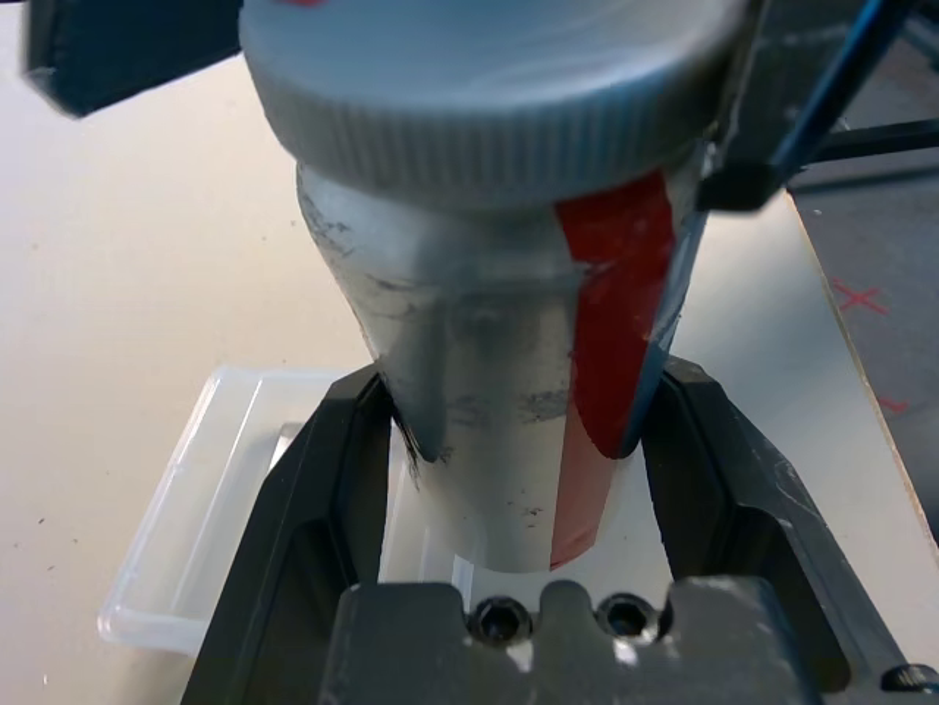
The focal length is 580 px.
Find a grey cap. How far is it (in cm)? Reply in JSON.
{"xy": [474, 103], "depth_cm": 5.5}
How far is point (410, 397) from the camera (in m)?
0.101
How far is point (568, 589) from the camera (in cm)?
6.9
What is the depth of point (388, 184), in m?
0.063
